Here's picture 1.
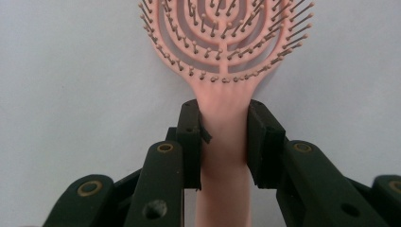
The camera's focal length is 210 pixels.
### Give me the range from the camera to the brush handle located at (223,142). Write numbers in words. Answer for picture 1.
nine centimetres

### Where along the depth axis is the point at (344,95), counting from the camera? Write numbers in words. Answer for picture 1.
eleven centimetres

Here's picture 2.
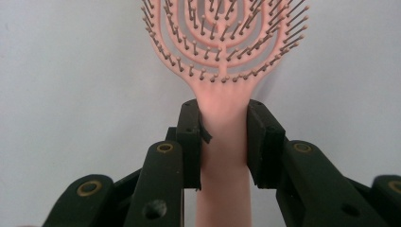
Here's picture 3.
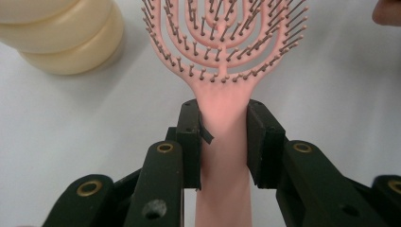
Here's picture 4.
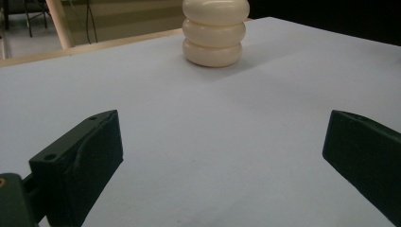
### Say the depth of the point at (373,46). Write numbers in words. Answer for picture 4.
forty-five centimetres

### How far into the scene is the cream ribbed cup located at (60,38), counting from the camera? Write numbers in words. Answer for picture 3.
sixteen centimetres

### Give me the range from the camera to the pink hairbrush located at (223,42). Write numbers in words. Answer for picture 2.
nine centimetres

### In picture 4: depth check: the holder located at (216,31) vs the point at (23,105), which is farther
the holder located at (216,31)

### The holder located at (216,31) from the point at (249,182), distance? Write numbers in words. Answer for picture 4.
twenty-two centimetres

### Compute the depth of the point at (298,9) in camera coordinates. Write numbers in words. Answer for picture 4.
seventy-four centimetres

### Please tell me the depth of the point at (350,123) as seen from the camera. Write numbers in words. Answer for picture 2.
fourteen centimetres

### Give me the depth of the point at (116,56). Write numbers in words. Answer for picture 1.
twelve centimetres

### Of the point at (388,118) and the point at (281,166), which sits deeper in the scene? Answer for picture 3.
the point at (388,118)

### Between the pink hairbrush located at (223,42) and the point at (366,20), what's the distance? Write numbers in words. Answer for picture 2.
thirteen centimetres

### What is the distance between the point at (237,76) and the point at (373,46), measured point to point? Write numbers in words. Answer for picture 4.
thirty-six centimetres

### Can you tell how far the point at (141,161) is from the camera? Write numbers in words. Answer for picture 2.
fifteen centimetres

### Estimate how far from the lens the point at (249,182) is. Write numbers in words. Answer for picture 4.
seventeen centimetres

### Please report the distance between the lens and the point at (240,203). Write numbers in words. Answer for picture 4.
fifteen centimetres

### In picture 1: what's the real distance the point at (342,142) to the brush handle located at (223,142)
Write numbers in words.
eight centimetres

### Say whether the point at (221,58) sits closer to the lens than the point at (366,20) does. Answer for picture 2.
yes

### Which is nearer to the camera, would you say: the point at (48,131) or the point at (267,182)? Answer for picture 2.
the point at (267,182)

